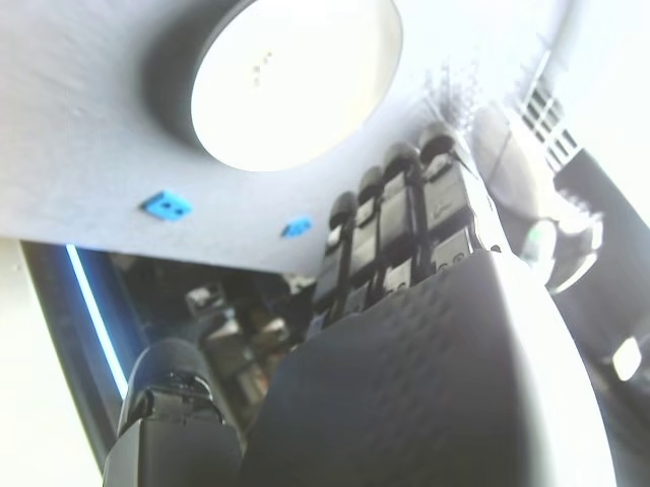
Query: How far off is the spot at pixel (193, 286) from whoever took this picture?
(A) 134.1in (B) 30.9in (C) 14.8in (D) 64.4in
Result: (D) 64.4in
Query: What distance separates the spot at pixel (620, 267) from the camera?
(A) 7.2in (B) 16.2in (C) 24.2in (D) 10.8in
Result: (C) 24.2in
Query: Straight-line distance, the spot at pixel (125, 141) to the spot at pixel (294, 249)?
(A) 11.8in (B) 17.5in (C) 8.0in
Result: (B) 17.5in
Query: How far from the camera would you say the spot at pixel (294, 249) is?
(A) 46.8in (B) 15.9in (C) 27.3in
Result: (C) 27.3in
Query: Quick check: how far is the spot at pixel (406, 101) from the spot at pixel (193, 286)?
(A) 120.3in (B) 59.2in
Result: (B) 59.2in
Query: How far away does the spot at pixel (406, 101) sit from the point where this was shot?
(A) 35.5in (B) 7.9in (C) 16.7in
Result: (C) 16.7in
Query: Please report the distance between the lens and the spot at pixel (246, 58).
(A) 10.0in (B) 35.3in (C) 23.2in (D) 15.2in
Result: (A) 10.0in
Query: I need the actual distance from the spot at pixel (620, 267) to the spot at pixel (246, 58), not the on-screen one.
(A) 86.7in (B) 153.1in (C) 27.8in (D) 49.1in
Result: (C) 27.8in
